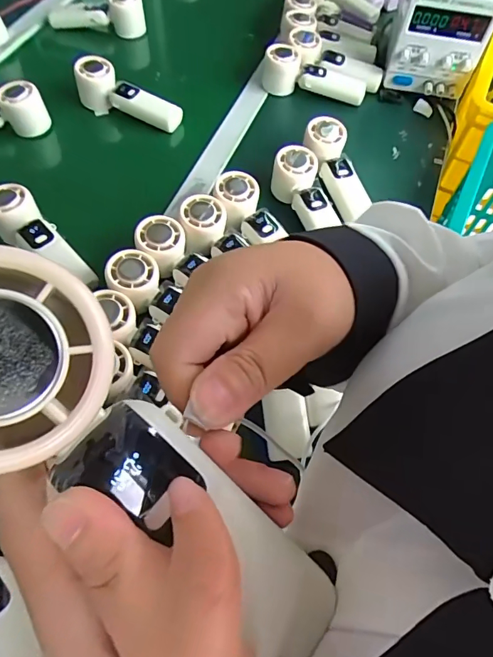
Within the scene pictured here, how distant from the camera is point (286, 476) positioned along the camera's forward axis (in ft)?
0.548

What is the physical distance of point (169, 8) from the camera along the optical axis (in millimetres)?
1044

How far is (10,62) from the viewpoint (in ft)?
2.515

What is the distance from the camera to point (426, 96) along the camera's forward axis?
725 millimetres

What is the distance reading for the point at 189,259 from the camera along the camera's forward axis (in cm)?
51.7

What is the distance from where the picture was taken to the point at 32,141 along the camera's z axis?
0.678 meters

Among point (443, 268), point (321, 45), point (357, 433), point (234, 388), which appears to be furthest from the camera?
point (321, 45)

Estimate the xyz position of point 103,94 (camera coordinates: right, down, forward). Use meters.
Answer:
(-0.215, -0.353, 0.670)

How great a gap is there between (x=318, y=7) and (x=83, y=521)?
0.939m

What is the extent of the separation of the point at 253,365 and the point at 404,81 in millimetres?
747

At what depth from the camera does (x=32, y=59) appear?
2.835 feet

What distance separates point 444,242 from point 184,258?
0.329 m

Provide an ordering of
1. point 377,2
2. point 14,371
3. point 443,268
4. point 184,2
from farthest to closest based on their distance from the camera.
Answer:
1. point 184,2
2. point 377,2
3. point 443,268
4. point 14,371

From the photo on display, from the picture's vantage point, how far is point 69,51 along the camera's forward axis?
33.46 inches

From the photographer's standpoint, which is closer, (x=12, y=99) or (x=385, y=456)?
(x=385, y=456)

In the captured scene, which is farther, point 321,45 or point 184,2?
point 184,2

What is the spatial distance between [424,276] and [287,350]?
4.18 inches

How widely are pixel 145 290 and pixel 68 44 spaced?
645mm

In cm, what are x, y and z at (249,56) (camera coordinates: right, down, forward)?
(0.6, -50.8, 83.2)

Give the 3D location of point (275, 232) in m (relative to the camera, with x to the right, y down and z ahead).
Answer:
(0.036, -0.118, 0.549)

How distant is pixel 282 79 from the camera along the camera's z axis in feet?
2.345

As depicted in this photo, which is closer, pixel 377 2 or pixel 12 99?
pixel 12 99

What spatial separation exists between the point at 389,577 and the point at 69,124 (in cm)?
77.3
